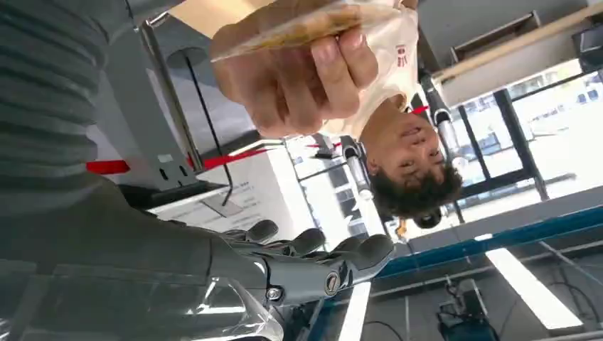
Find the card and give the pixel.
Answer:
[298, 23]

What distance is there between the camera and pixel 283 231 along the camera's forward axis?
18.176 feet
